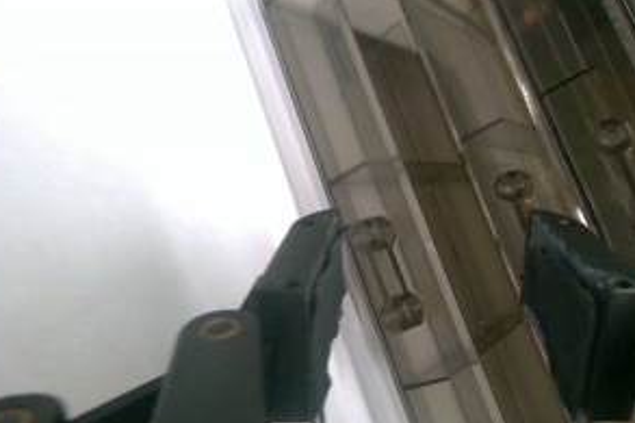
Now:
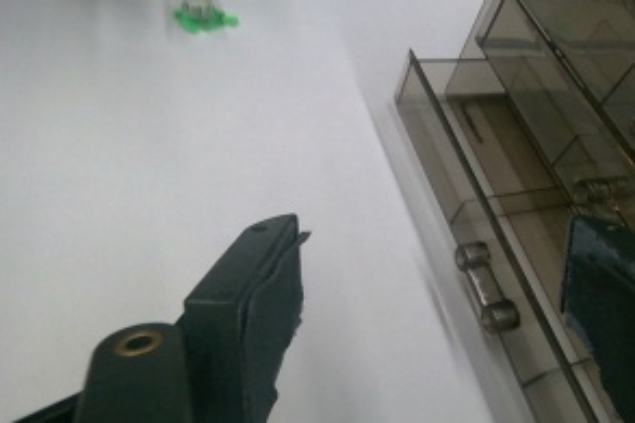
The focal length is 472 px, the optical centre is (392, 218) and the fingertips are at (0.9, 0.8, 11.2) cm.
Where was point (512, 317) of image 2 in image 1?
[417, 312]
